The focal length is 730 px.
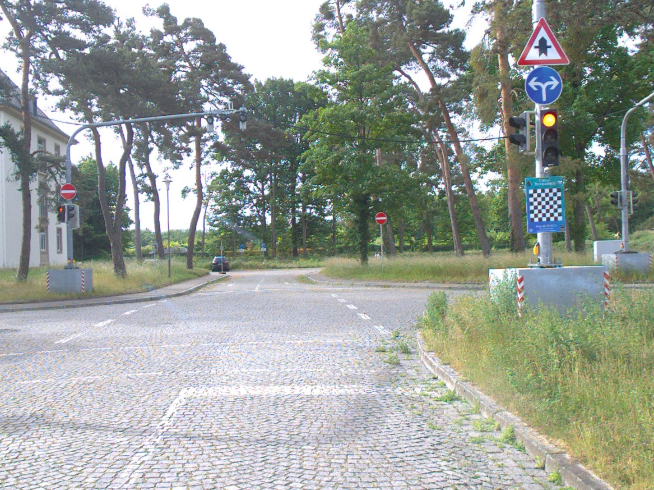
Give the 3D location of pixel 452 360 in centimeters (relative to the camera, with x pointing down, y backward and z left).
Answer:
(141, -933, -160)

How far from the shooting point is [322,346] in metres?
11.8

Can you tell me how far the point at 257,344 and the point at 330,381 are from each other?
3741mm

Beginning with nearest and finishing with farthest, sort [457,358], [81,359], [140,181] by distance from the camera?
1. [457,358]
2. [81,359]
3. [140,181]

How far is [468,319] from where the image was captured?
1014 cm

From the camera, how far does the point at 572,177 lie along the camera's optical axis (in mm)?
41243

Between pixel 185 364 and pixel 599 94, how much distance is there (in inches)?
1425

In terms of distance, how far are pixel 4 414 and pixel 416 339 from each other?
6.51 m

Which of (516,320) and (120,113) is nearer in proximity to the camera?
(516,320)

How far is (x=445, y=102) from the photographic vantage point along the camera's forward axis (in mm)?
40219

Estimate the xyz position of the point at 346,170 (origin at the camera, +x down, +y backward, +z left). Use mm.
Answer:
(-3813, -39116, -1052)

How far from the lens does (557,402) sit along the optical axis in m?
6.15

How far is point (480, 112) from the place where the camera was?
34.6 metres

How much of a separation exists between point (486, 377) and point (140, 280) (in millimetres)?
28167

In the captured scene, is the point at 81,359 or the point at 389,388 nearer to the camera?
the point at 389,388

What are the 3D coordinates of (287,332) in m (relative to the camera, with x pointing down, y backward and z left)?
(1.61, -14.04, 0.76)

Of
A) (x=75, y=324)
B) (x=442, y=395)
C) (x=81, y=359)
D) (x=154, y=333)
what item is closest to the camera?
(x=442, y=395)

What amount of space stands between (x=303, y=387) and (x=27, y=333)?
9.54m

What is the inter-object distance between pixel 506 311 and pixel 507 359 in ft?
4.35

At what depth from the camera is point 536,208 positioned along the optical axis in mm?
42963

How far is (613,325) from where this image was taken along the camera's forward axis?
8.11 meters

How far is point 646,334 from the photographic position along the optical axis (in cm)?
818

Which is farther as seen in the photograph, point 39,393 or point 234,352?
point 234,352
